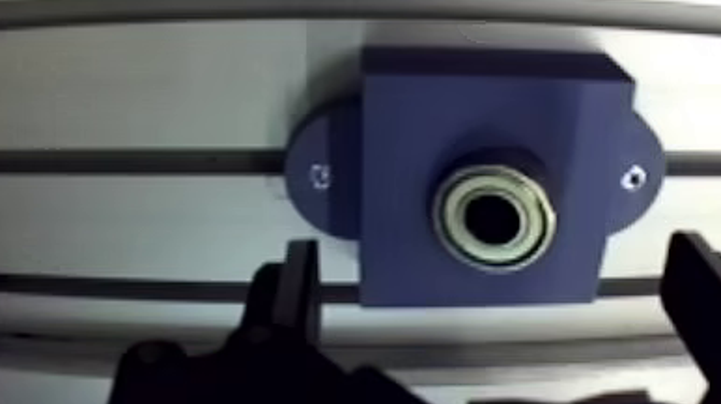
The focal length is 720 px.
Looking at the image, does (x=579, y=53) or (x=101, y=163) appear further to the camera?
(x=101, y=163)

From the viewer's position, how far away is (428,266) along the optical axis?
0.21 metres

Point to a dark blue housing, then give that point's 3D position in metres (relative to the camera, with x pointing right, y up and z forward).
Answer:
(404, 189), at (0.012, 0.003, 0.200)

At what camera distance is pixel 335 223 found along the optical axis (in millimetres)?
220

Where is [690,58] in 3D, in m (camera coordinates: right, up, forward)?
(0.104, 0.044, 0.206)

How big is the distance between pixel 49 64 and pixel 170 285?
9.0 centimetres

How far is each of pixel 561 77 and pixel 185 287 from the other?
14.7cm

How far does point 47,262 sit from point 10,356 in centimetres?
4.6

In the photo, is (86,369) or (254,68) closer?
(254,68)

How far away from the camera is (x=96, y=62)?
0.20 meters

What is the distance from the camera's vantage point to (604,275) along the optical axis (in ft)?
0.80

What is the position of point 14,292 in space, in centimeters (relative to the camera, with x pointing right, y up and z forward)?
(-13.0, -3.5, 24.7)

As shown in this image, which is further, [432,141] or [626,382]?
[626,382]

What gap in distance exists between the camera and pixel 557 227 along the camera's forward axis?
8.12 inches

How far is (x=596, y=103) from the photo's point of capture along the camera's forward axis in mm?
188

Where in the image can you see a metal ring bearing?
(494, 216)

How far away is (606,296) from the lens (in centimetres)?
25.1

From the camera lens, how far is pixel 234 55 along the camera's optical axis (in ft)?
0.67

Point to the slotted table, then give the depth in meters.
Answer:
[142, 77], 0.207 meters

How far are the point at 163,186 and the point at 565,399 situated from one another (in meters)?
0.17
